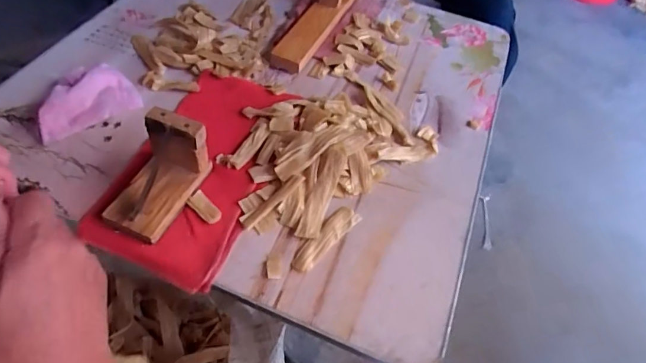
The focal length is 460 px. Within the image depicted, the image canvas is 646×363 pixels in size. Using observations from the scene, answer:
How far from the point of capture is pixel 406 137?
1.912 feet

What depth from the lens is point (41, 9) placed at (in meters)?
1.418

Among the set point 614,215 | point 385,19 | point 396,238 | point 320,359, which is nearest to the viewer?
point 396,238

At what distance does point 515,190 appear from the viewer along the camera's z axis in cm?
120.0

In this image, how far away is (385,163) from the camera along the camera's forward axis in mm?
549

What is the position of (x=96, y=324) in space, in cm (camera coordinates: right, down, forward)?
(-14.3, 9.0, 29.0)

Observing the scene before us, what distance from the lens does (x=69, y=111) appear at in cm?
53.2

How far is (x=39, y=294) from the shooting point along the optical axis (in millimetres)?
259

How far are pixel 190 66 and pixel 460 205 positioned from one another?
15.42 inches

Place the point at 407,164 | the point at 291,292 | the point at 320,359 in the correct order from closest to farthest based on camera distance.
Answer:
the point at 291,292 < the point at 407,164 < the point at 320,359

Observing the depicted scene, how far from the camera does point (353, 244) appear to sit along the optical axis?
1.607 feet

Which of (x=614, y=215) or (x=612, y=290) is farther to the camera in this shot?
(x=614, y=215)

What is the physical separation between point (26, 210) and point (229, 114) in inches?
13.04

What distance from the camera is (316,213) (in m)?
0.502

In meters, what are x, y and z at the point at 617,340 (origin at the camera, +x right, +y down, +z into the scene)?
(0.591, 0.318, 0.980)

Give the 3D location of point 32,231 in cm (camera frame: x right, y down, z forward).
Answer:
(-17.3, 2.9, 27.0)

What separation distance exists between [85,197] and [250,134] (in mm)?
196

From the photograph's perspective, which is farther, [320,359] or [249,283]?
[320,359]

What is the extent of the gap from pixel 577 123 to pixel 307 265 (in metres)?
1.200

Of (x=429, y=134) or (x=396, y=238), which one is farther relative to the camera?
(x=429, y=134)

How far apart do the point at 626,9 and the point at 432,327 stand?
6.674ft

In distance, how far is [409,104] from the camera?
0.634 metres

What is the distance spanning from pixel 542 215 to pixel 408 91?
2.256 ft
